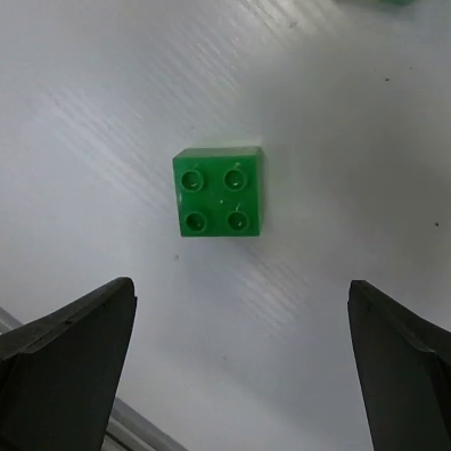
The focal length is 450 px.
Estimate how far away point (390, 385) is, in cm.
10.1
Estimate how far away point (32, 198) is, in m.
0.200
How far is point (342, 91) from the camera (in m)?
0.171
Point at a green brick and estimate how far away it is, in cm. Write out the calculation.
Location: (218, 180)
Edges: (218, 148), (218, 236)
Apparent size = 236 - 148 = 88 px
Actual size ≈ 3.4 cm
Depth = focal length × actual size / apparent size = 450 × 3.4 / 88 = 17.4 cm
